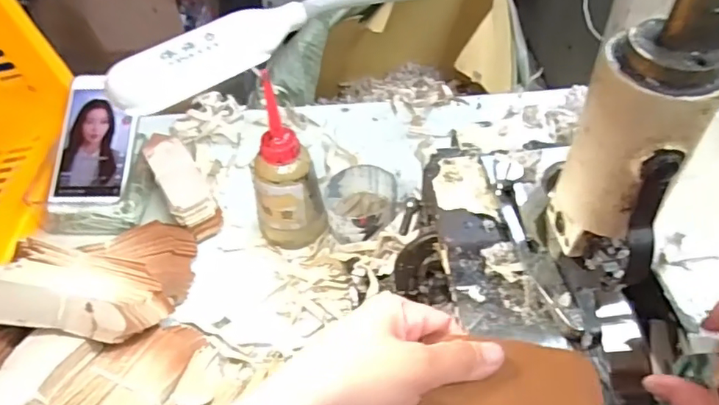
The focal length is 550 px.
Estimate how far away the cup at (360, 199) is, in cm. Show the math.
Edges: (359, 164), (359, 241)
Physical size across the line of sight ≈ 7.6 cm
Size in pixels = 241 − 164 = 77 px
Distance from the camera = focal length × physical size / size in pixels = 550 × 7.6 / 77 = 54.3 cm
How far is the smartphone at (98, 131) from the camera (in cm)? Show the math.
Edges: (104, 76), (78, 204)
Physical size across the line of sight ≈ 13.3 cm
Size in pixels = √((104 − 78)² + (204 − 76)²) = 131 px
Distance from the camera = focal length × physical size / size in pixels = 550 × 13.3 / 131 = 55.8 cm
